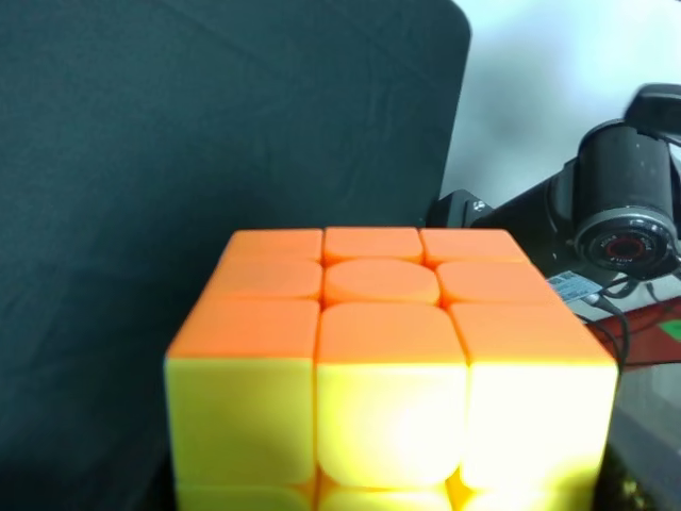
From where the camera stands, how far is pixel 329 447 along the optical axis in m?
0.077

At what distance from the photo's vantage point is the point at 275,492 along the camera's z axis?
0.266 feet

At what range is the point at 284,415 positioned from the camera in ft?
0.253

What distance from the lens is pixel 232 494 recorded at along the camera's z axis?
3.19 inches

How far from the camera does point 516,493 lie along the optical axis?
0.080 metres

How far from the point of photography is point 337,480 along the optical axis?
3.11 inches

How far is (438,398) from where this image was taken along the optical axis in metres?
0.075

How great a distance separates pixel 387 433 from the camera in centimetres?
7.6

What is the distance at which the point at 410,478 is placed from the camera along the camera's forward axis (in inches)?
3.09
